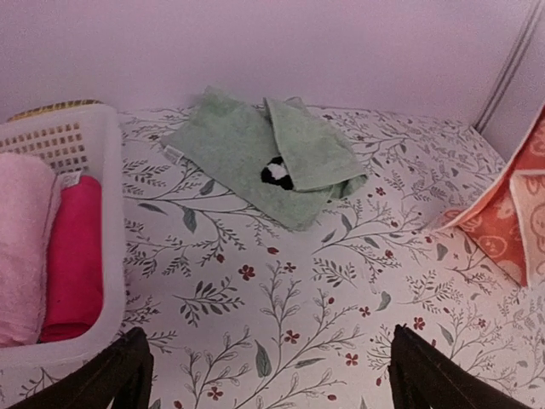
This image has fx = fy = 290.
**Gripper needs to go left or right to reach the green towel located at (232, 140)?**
left

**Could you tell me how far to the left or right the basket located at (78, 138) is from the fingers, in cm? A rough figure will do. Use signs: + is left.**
+22

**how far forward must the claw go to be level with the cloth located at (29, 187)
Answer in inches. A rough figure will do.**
4

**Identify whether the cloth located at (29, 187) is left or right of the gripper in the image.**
left

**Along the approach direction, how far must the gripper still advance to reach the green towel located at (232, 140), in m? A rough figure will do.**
0.35

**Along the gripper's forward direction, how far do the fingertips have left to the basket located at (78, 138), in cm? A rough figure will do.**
22

